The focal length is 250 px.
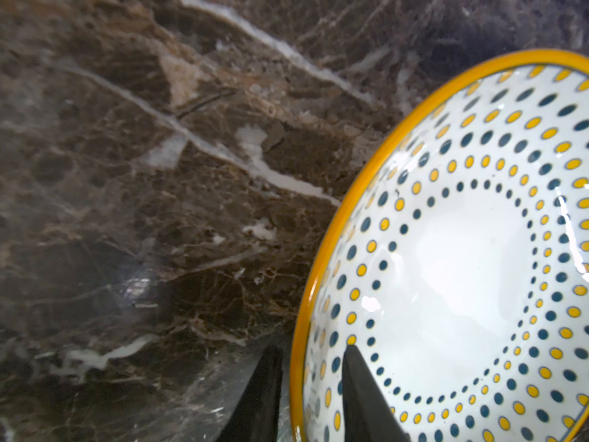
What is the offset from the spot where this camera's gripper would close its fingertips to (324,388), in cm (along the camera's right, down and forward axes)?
(0.7, 1.3, 0.6)

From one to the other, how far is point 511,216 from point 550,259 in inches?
1.78

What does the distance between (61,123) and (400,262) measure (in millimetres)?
133

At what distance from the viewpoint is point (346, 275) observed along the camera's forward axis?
0.103m

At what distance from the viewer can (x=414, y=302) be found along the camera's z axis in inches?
4.71

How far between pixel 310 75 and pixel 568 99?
4.20 inches

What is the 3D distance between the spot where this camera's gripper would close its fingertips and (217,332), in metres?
0.039

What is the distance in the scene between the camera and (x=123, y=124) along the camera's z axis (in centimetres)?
8.4

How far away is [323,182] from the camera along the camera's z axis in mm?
105

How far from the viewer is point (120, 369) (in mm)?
97

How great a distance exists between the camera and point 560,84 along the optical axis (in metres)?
0.089

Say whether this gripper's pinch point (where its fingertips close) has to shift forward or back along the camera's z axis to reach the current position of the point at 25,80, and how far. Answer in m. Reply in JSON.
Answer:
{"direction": "back", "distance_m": 0.018}

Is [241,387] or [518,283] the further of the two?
[518,283]

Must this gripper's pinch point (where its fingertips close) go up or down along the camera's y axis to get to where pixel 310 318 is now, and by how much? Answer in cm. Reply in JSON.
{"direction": "up", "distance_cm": 2.3}

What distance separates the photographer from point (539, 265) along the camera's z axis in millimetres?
139

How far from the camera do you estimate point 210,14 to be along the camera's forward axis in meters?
0.085

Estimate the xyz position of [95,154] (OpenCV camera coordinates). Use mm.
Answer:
(-63, -20, 84)

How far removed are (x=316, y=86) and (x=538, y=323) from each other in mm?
186

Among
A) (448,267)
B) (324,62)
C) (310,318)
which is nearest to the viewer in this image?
(310,318)

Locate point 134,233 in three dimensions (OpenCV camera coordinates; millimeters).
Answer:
(-56, 4, 90)

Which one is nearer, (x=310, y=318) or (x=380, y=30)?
(x=310, y=318)

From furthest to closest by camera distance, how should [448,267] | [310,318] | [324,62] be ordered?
[448,267] > [324,62] > [310,318]

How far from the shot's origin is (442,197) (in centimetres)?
11.2

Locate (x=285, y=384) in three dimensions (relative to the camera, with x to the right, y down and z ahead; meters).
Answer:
(-0.004, 0.072, 0.117)

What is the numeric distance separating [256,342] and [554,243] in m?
0.176

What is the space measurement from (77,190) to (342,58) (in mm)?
104

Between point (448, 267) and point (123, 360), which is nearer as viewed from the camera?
point (123, 360)
